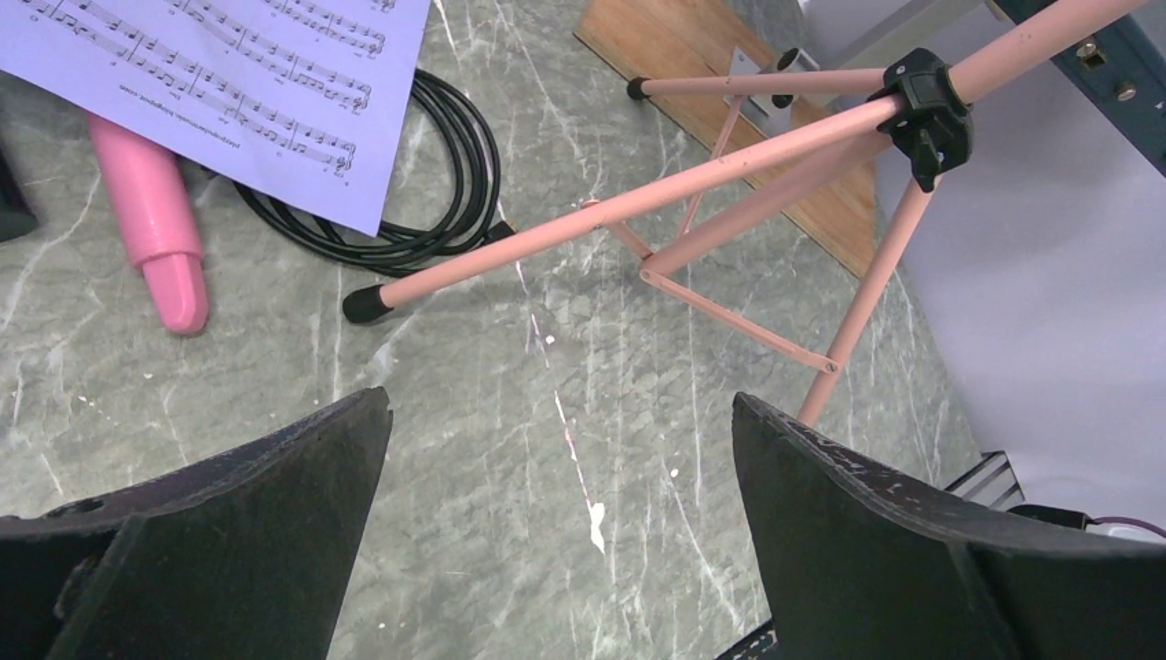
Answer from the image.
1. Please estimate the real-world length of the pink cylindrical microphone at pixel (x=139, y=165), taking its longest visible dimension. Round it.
~4 inches
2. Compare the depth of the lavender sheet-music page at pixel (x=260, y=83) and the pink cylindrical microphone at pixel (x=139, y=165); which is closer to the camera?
The pink cylindrical microphone
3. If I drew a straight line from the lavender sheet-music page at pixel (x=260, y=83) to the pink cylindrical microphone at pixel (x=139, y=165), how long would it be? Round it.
~3 inches
